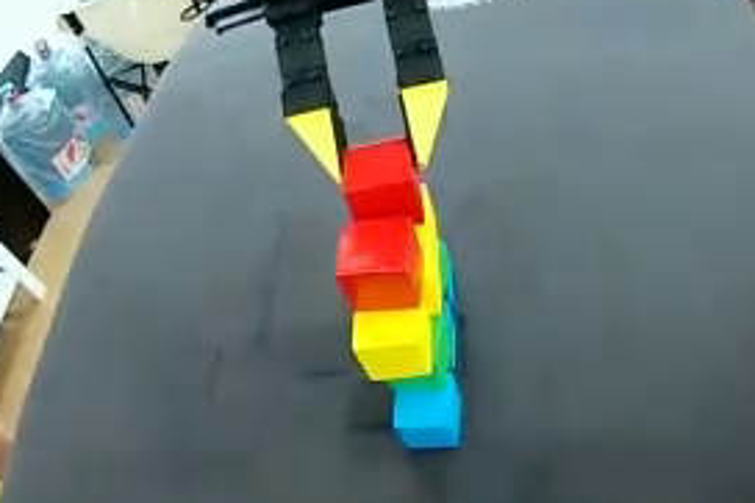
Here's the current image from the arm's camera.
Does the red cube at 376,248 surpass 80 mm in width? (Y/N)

N

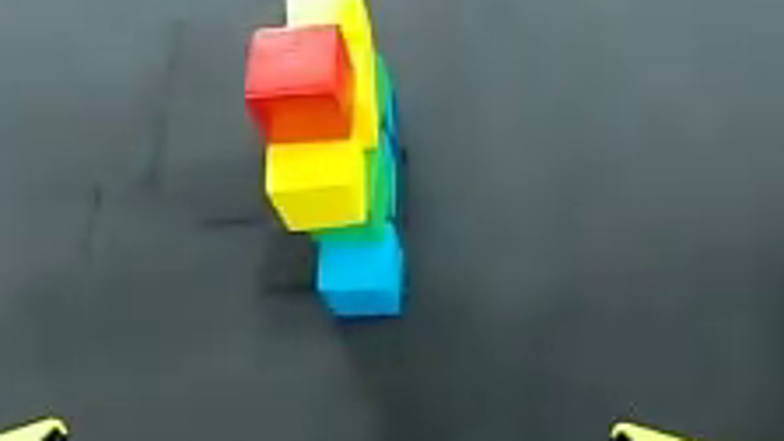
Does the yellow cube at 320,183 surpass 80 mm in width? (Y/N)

N

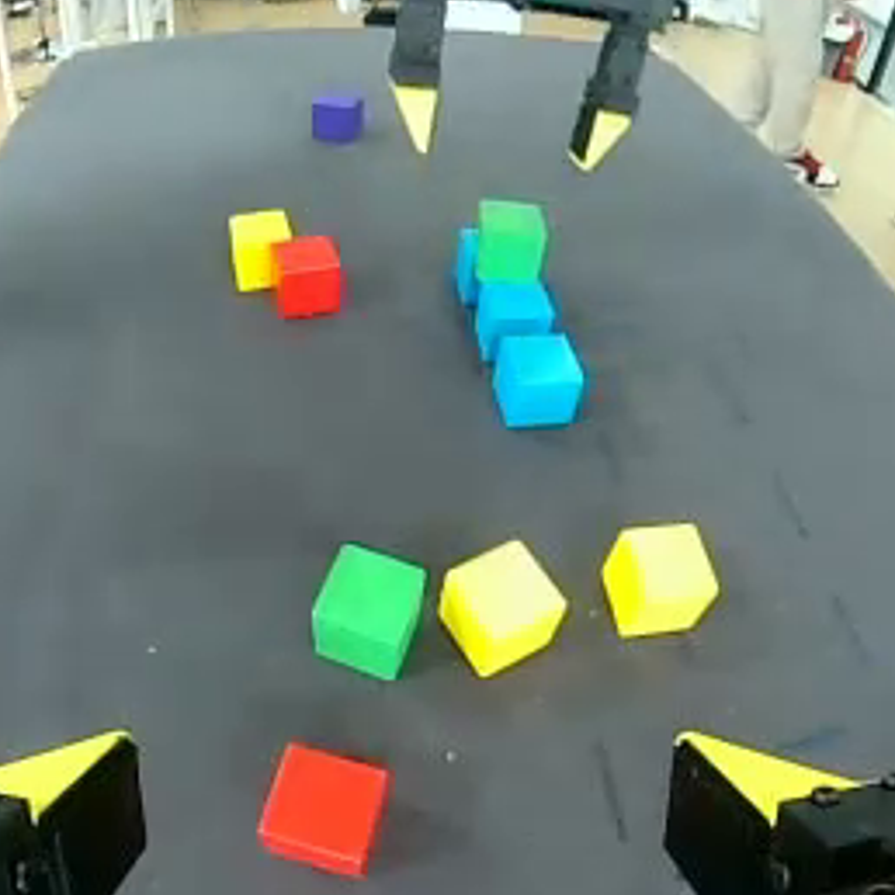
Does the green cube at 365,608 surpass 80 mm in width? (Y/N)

N

